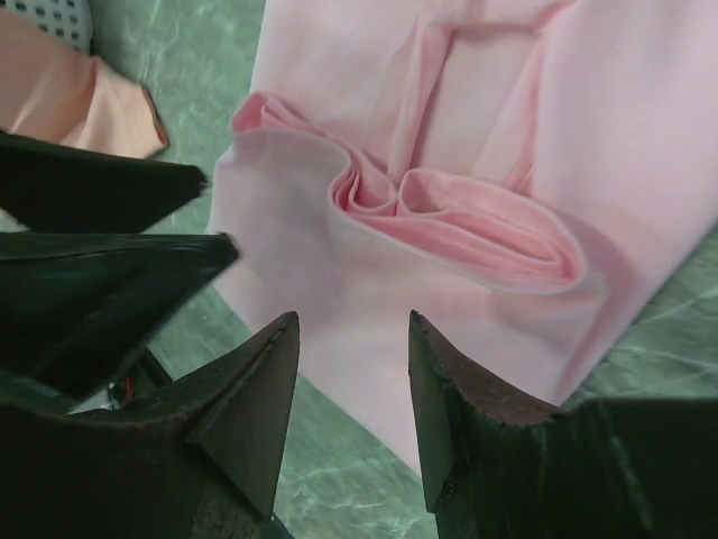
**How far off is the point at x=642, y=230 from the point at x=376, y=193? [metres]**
Best guess: 0.117 m.

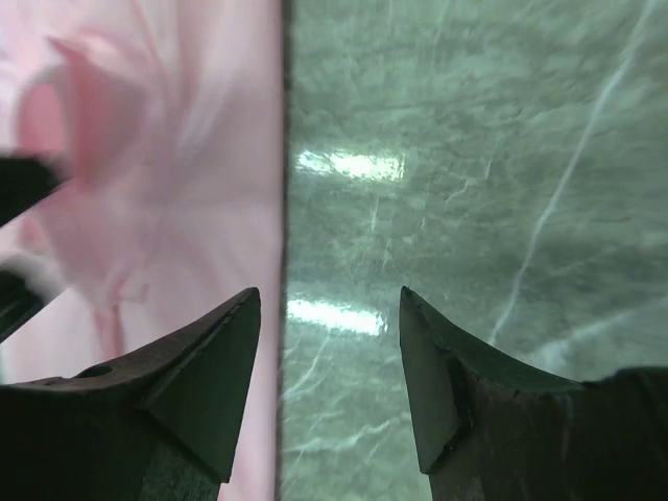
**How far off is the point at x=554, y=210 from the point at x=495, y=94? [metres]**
Best guess: 0.058 m.

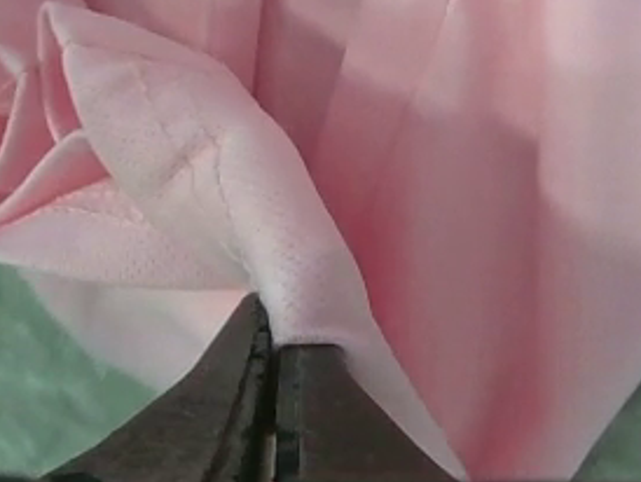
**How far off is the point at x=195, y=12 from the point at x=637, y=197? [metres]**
Best guess: 0.113 m.

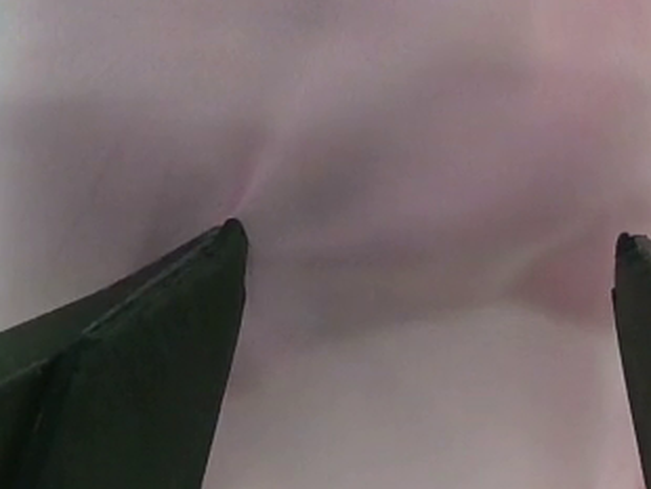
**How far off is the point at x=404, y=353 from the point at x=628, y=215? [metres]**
Best guess: 0.058 m.

